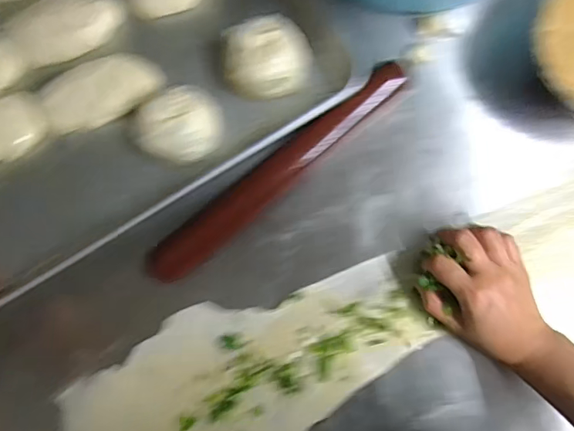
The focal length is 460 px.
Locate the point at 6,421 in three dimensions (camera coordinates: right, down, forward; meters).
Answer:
(-0.274, 0.201, 0.452)

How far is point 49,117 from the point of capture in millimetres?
514

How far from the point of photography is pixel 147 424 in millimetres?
469

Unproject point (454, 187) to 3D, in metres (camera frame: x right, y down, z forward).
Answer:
(0.173, -0.029, 0.481)

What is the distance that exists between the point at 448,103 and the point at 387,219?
0.437 ft

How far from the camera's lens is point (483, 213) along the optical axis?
48.5cm

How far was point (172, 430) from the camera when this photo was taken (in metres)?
0.467

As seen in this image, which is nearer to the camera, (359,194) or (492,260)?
(492,260)

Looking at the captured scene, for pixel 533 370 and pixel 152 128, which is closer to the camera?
pixel 533 370

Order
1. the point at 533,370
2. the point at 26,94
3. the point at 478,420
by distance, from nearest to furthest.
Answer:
the point at 533,370, the point at 478,420, the point at 26,94

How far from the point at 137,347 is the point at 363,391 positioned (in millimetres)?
234

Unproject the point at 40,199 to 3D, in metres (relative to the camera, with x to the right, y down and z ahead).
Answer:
(-0.275, -0.018, 0.520)

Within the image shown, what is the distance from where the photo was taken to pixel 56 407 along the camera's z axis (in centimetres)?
47.9

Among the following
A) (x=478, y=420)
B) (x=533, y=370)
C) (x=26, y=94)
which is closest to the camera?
(x=533, y=370)

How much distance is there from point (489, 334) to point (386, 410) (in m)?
0.127

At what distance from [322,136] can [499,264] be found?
206 mm

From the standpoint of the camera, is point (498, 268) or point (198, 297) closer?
point (498, 268)

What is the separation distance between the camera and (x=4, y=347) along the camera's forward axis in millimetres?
463

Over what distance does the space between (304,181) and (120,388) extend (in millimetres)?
284

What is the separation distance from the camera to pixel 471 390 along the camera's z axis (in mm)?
447

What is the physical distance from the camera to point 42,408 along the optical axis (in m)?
0.473

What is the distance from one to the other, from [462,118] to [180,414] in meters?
0.416

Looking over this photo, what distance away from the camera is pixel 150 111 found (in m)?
0.455
